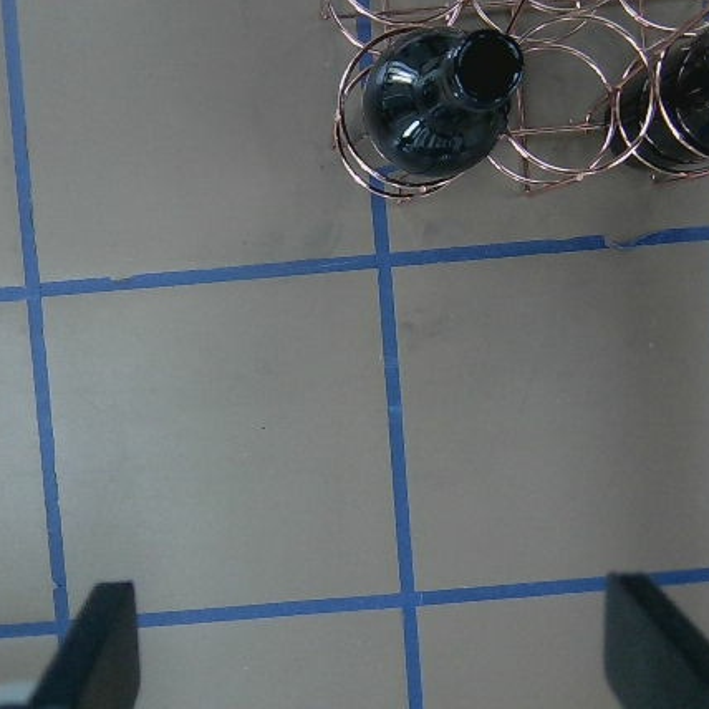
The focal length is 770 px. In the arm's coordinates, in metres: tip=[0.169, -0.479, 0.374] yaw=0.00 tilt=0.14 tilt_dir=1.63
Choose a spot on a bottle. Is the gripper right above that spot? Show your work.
Bottle: pixel (439, 128)
Where the gripper would land: (332, 409)
Error right in the image ≈ 0.048 m
Error up in the image ≈ 0.145 m
Image right, in the arm's axes = (cos(yaw), sin(yaw)) = (cos(0.00), sin(0.00)) = (1.000, 0.000)
Image up, in the arm's axes = (-sin(yaw), cos(yaw)) = (0.000, 1.000)
Move = error right · image right + error up · image up = 0.048 · (1.000, 0.000) + 0.145 · (0.000, 1.000) = (0.048, 0.145) m
Target = tip + move = (0.169, -0.479) + (0.048, 0.145) = (0.217, -0.334) m
Length of the move = √(0.048² + 0.145²) = 0.153 m
Lined up (within 0.02 m)? 0.153 ≥ 0.02, so no
